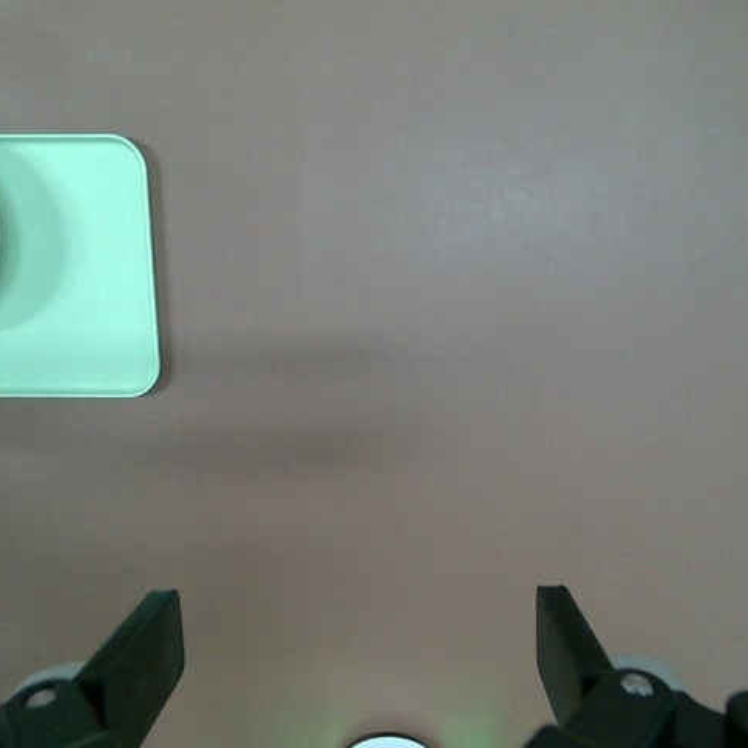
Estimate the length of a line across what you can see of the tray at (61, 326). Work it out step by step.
Physical size ≈ 26.6 cm
Opposite edges: (28, 136), (28, 395)
Apparent size = 395 - 136 = 259 px
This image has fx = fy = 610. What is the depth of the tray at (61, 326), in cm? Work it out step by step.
Distance from the camera = focal length × physical size / apparent size = 610 × 26.6 / 259 = 62.6 cm
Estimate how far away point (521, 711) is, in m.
0.71
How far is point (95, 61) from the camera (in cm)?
58.7
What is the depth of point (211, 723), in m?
0.72
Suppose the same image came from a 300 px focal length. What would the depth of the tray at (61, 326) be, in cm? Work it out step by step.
Distance from the camera = focal length × physical size / apparent size = 300 × 26.6 / 259 = 30.8 cm
